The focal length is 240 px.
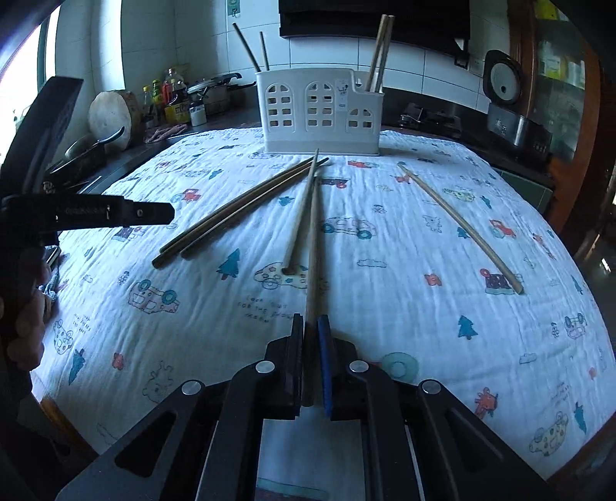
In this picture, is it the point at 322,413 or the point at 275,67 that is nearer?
the point at 322,413

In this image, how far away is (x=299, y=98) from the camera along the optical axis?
293 millimetres

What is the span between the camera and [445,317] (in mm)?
133

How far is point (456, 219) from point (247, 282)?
0.703 feet

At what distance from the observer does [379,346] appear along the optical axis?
0.404 ft

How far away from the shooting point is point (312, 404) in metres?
0.102

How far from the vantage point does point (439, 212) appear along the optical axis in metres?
0.222

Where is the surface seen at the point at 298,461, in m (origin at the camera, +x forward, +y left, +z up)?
(0.081, 0.004, -0.092)

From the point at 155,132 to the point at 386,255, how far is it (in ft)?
3.165

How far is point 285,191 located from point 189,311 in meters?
0.166

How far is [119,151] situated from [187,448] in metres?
1.124

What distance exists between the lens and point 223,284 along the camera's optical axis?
160 millimetres

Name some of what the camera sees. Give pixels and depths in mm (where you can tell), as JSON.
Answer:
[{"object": "rice cooker", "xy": [508, 104]}, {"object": "round wooden block", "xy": [110, 116]}, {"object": "lone chopstick", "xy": [464, 223], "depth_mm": 205}]

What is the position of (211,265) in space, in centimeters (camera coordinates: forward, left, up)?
(17.4, 7.4, -0.3)

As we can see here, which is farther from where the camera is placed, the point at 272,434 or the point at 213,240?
the point at 213,240

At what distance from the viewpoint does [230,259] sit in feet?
0.584

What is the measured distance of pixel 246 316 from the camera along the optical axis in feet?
0.462

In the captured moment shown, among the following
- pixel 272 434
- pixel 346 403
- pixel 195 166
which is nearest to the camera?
pixel 346 403
